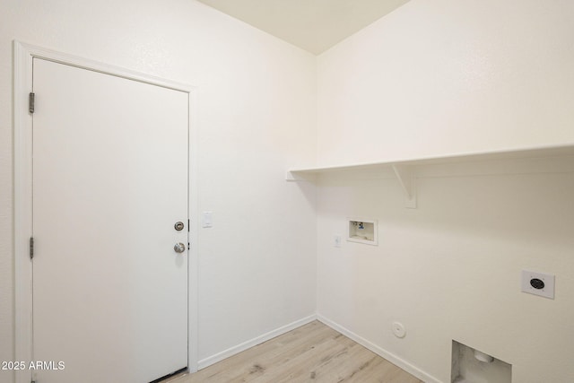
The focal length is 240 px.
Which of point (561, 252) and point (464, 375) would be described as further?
point (464, 375)

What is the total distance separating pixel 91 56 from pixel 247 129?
41.4 inches

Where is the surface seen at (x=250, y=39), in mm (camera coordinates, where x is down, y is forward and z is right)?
(-1275, 2051, -306)

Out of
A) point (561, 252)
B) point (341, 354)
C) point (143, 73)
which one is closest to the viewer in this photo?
point (561, 252)

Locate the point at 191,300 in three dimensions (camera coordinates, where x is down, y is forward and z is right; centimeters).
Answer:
(78, 175, -68)

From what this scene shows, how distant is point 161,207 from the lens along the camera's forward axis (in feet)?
5.37

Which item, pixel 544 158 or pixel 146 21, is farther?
pixel 146 21

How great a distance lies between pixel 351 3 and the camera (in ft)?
5.88

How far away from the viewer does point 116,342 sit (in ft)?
4.91

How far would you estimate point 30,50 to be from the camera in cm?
125

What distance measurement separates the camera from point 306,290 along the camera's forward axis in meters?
2.43

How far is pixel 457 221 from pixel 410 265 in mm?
446

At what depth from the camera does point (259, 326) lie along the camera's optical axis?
6.90 feet

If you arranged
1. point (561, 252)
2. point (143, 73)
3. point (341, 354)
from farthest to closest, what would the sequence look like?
point (341, 354) → point (143, 73) → point (561, 252)

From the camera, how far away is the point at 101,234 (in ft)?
4.76

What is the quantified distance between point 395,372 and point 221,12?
2.98m

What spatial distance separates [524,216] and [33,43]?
8.95 ft

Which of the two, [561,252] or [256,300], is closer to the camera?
[561,252]

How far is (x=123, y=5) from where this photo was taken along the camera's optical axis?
4.90 feet

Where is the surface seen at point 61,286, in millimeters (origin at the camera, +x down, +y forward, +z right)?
(524, 1344, -1243)

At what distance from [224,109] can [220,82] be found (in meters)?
0.21

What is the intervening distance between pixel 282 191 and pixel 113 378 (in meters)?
1.71

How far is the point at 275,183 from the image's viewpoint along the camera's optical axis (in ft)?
7.22
